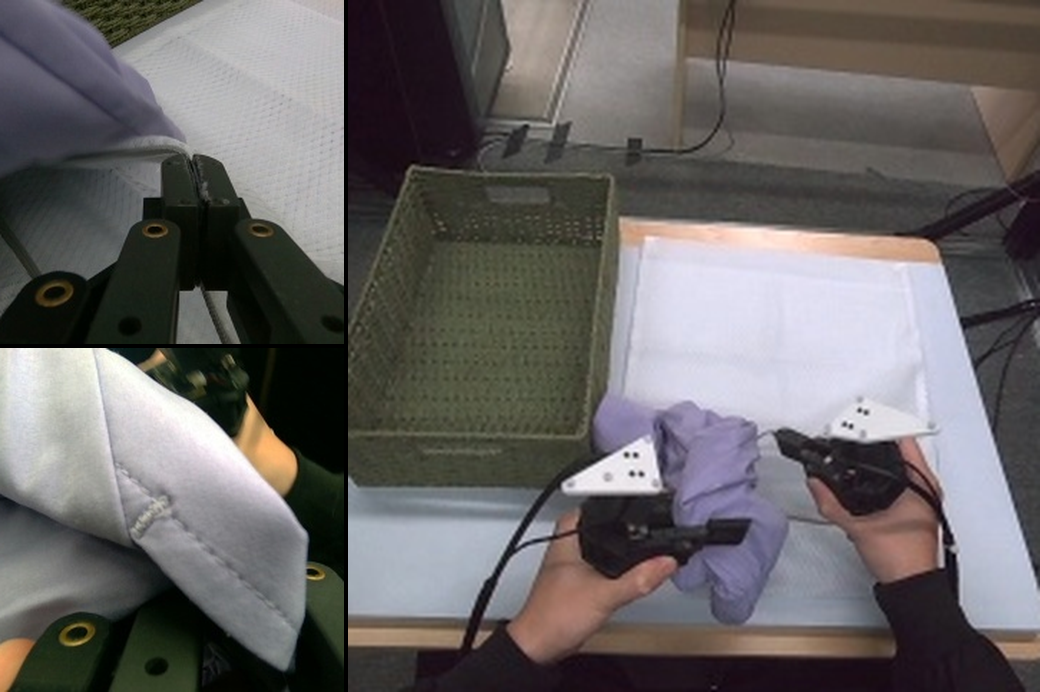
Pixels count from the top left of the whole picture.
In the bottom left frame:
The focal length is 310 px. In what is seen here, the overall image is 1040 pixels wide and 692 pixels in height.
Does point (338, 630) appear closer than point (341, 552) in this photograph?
Yes

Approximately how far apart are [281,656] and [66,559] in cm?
5.4

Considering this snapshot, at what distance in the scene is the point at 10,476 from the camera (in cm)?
7.1

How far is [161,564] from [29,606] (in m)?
0.04

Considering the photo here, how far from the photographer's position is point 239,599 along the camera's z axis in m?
0.06

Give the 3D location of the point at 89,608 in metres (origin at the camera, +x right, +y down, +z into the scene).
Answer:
(-0.019, 0.021, 0.075)

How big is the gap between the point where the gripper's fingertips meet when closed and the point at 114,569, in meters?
0.05

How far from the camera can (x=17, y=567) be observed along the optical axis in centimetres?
8.2

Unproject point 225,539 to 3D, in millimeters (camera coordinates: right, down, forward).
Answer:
(11, 4, 61)

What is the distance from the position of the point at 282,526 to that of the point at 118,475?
0.03 meters

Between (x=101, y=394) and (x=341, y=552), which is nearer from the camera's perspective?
(x=101, y=394)

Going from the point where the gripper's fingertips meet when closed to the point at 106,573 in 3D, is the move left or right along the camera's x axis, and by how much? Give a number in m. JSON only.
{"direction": "left", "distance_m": 0.033}

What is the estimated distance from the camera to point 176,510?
6.1cm

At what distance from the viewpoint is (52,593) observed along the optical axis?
0.251 feet

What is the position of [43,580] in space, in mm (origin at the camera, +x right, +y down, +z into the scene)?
(-31, 15, 78)

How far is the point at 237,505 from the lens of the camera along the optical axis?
6.0 cm

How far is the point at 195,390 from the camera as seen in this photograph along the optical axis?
0.18 m

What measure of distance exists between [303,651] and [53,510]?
62 millimetres

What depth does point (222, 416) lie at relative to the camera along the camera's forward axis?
187 millimetres

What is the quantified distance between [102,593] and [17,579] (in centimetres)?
2.4

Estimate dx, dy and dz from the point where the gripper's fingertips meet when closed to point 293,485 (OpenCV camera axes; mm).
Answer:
(75, -29, 122)

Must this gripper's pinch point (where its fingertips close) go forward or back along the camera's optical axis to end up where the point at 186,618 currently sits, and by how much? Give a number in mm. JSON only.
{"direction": "back", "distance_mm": 46}

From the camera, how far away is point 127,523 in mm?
64
